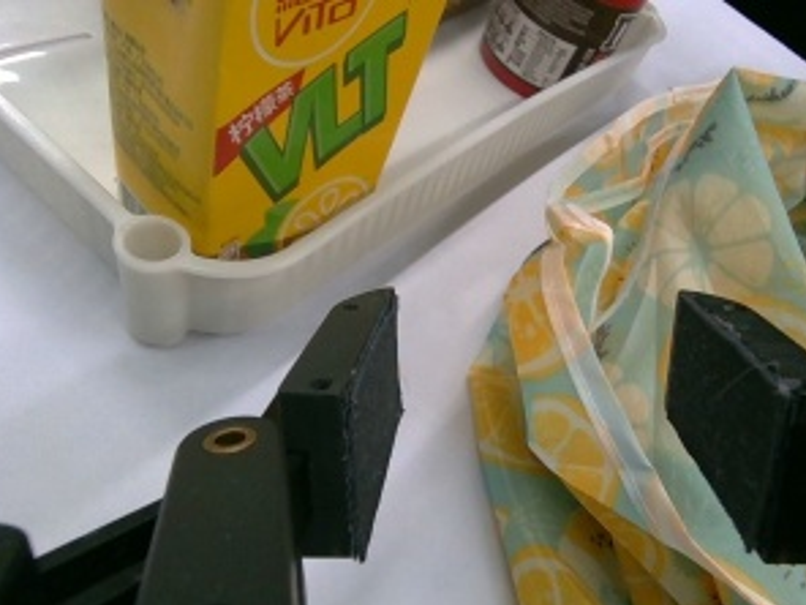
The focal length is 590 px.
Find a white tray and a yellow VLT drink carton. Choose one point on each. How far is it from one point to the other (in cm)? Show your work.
White tray: at (6, 58), depth ≈ 19.5 cm
Yellow VLT drink carton: at (262, 85), depth ≈ 12.5 cm
Difference across the image ≈ 11.7 cm
Depth difference = 19.5 - 12.5 = 7.0 cm
Distance = √(difference across the image² + depth difference²) = √(11.7² + 7.0²) = 13.6 cm
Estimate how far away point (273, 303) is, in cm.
16.6
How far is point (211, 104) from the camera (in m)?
0.12
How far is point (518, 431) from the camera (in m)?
0.18
